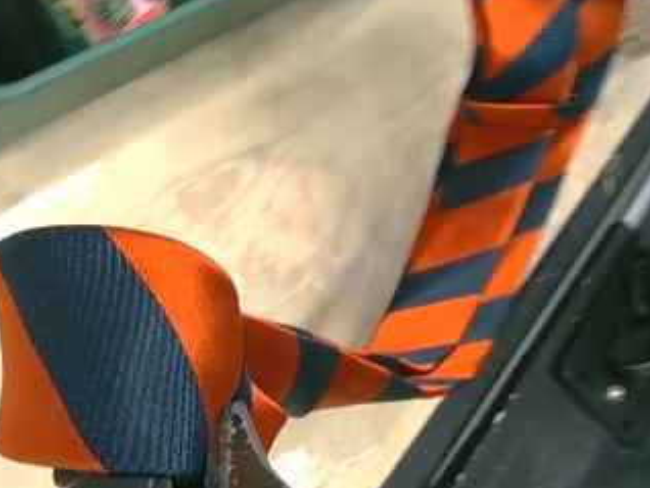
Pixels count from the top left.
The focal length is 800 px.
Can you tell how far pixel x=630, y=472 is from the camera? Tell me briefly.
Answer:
Around 0.469 meters.
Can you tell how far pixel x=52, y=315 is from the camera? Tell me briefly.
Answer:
Around 0.110 meters.
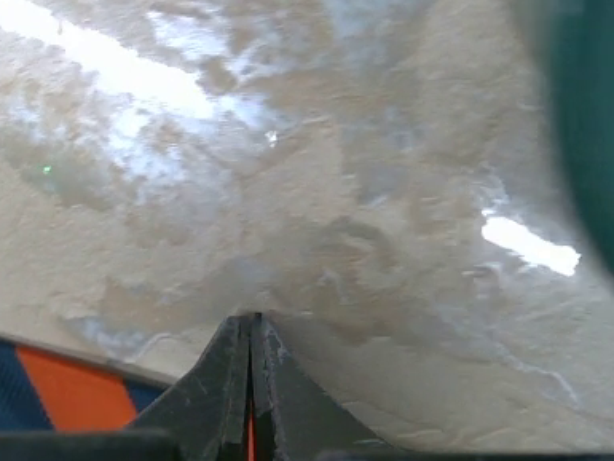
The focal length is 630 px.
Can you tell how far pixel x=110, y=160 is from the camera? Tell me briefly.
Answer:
Around 0.139 meters.
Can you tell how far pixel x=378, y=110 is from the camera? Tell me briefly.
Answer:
Around 0.127 meters.
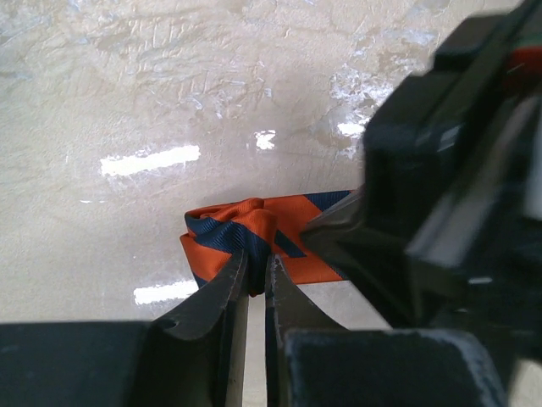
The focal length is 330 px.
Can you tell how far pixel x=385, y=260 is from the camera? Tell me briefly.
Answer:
Around 0.120 meters.
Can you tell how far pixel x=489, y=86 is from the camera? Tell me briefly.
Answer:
Around 0.059 meters.
